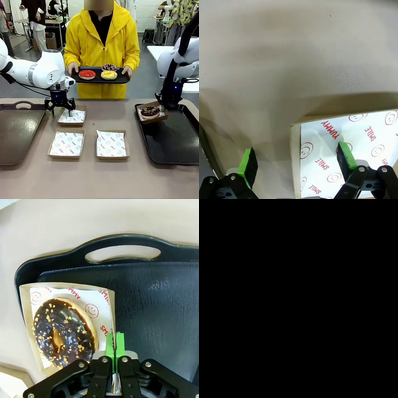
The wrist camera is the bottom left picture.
Next, the distance between the chocolate-brown donut at (64, 331) and the surface at (37, 321). Answer in cm. Digits only. Answer: 4.1
Say how far the surface at (79, 241) is from the shallow cardboard box at (88, 292). Answer in cm. Digits only. Answer: 7.0
Let me know the depth of the chocolate-brown donut at (64, 331). Answer in cm. Digits only. Answer: 15.2
Estimate the distance from the camera to the surface at (196, 282). Answer in cm. Digits only. Answer: 16.4
